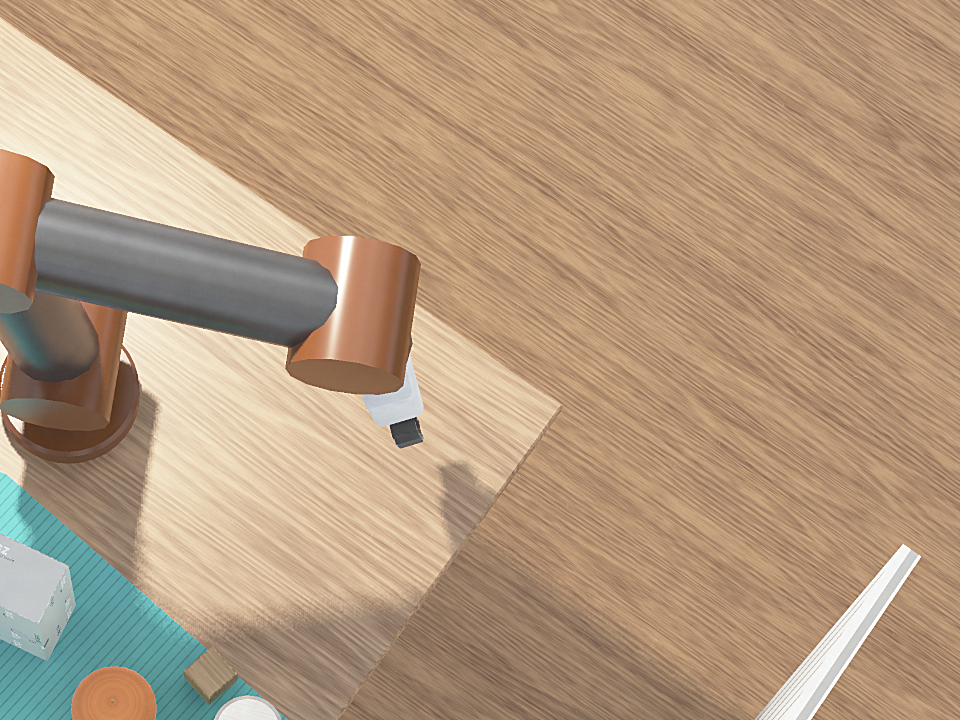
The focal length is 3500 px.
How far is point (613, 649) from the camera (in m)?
4.140
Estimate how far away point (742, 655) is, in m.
4.149
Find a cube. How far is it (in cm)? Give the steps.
Position in the image: (210, 675)
Opposite edges: (196, 660), (224, 690)
Span in pixels = √((224 − 196)² + (690 − 660)²) = 41 px
Physical span ≈ 3.9 cm
Depth = focal length × physical span ÷ span in pixels = 3500 × 3.9 ÷ 41 = 332.9 cm
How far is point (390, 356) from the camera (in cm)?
304.0
